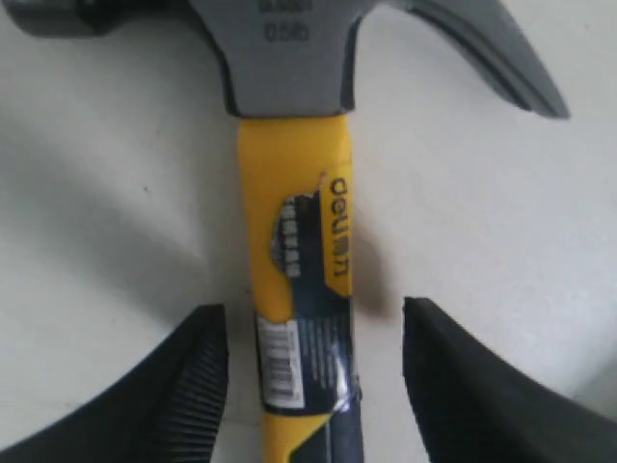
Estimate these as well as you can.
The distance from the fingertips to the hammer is 7.0 cm.
